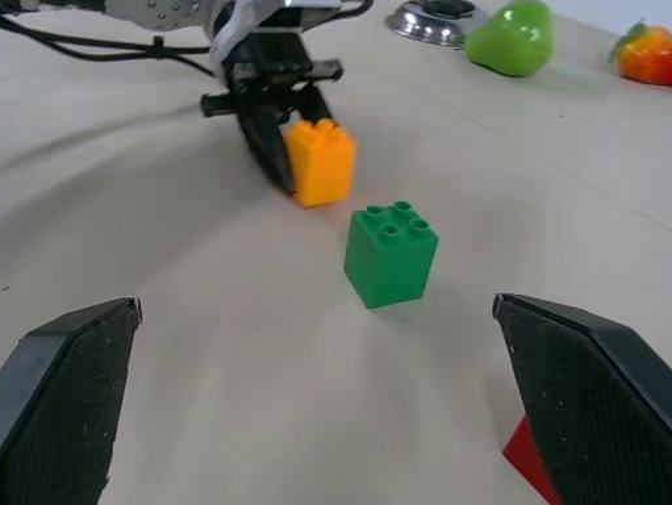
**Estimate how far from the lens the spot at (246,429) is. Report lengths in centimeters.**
approximately 20.1 centimeters

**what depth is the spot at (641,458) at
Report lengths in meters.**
approximately 0.065 meters

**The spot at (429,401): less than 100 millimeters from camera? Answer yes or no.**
no

